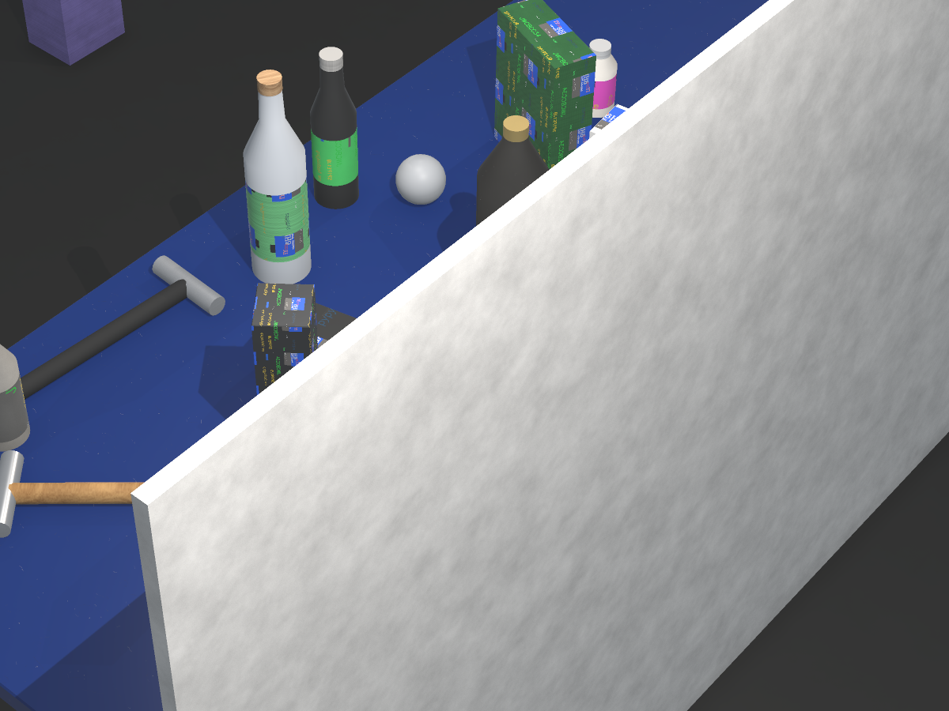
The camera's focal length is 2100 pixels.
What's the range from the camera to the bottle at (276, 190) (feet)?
8.4 feet
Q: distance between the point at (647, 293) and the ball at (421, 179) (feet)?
1.8 feet
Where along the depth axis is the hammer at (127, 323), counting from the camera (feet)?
8.5 feet
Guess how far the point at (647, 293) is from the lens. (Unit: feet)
7.5 feet
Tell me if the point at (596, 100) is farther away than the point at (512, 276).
yes
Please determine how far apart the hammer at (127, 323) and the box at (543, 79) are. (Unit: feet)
2.0 feet
